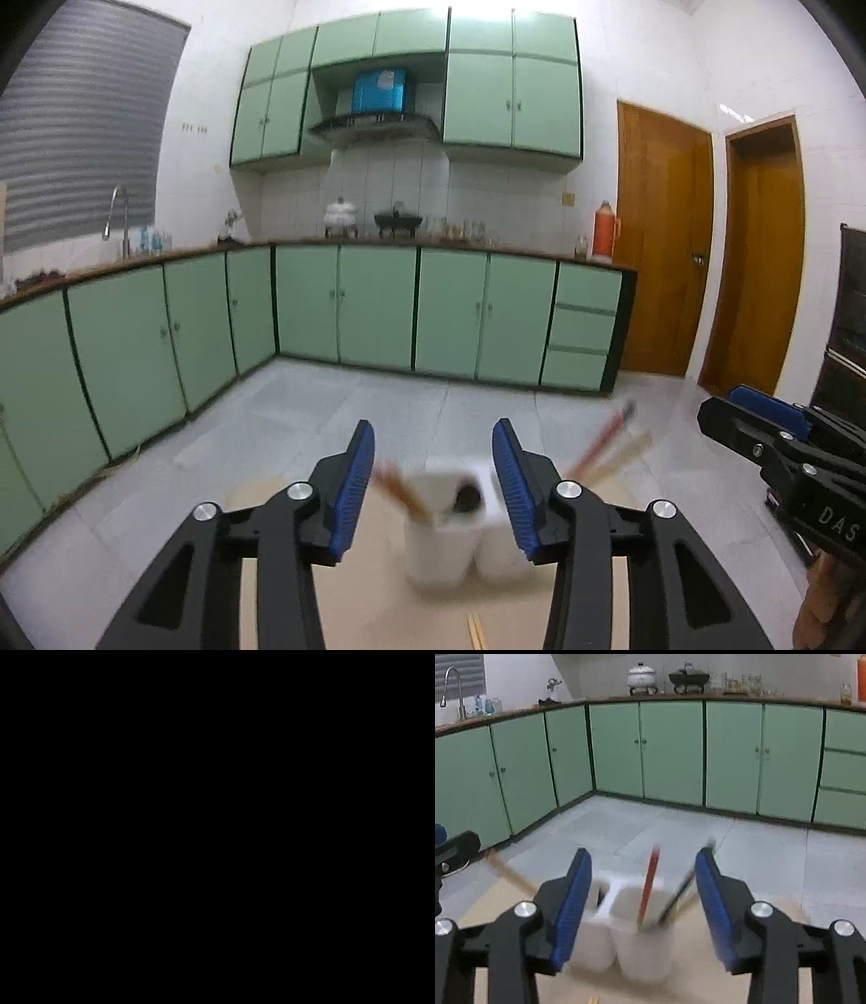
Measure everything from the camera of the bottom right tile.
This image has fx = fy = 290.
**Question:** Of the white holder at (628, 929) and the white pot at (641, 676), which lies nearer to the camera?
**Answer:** white holder

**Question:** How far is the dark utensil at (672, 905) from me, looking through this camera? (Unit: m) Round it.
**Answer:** 0.3

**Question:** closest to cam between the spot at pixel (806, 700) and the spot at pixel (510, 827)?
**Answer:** spot at pixel (806, 700)

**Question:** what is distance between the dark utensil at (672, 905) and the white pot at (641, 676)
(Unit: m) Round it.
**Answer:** 2.0

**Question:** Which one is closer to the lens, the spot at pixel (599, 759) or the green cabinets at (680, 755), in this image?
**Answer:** green cabinets at (680, 755)

